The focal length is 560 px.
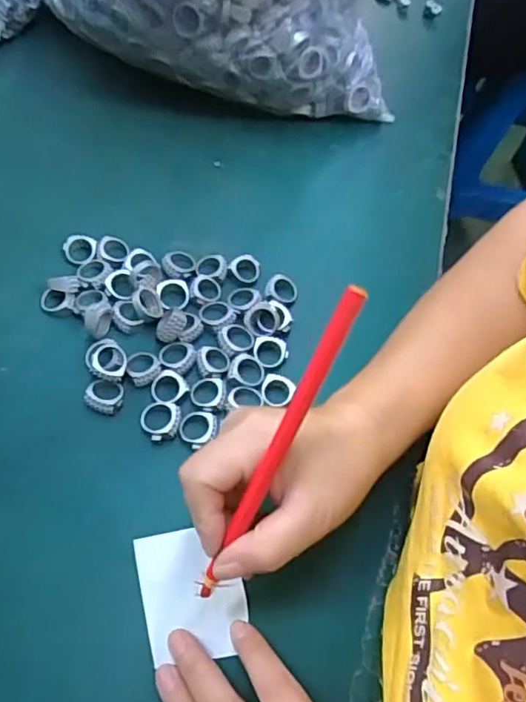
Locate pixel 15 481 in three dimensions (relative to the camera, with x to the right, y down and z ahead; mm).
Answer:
(-148, 79, 315)

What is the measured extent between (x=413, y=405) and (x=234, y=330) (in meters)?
0.147

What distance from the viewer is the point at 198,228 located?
0.451 m

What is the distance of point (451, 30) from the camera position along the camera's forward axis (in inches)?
24.09

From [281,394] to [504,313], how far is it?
14.0 cm

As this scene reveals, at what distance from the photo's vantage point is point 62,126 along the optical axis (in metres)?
0.514

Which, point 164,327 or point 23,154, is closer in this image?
point 164,327

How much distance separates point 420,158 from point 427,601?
40.3 cm

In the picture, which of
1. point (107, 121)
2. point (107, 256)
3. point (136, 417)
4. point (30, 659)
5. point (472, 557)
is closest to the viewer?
point (472, 557)

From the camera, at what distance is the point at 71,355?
0.370m

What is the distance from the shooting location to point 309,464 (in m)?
0.261

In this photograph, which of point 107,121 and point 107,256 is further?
point 107,121

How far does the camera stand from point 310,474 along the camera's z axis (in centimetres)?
26.0

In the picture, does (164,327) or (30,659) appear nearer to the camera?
(30,659)

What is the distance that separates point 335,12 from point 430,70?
0.151m

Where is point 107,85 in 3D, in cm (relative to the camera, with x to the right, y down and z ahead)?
(-14.6, -24.2, 53.3)

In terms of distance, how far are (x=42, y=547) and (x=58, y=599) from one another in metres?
0.030

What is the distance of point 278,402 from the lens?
1.215 ft

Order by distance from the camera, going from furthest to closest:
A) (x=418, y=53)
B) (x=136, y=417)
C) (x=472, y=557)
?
(x=418, y=53)
(x=136, y=417)
(x=472, y=557)

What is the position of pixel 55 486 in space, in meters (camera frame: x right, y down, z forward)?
(-0.124, 0.082, 0.316)

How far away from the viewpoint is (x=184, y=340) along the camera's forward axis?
1.255ft

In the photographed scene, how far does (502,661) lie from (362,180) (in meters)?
0.403

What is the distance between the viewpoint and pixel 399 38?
0.609 metres
